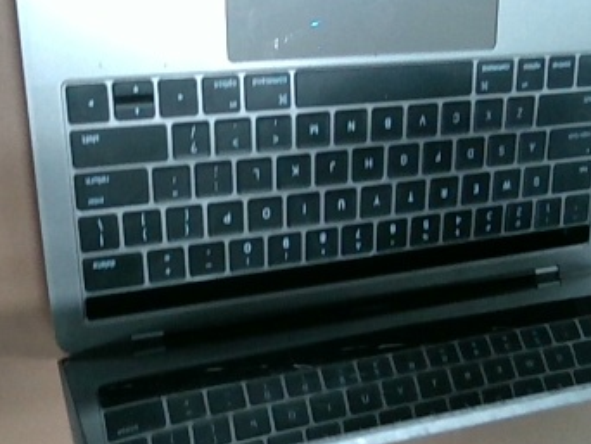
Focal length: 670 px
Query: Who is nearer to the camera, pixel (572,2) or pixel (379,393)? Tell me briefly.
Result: Of pixel (379,393) and pixel (572,2), the one nearer the lens is pixel (379,393).
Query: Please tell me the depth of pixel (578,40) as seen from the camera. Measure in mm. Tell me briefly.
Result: In this image, the depth of pixel (578,40) is roughly 349 mm.
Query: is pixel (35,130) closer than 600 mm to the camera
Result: Yes.
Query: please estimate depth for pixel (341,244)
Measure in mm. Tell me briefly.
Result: Measured from the camera, pixel (341,244) is 327 mm away.
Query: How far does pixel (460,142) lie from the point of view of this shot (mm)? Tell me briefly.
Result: The range from the camera to pixel (460,142) is 338 mm.
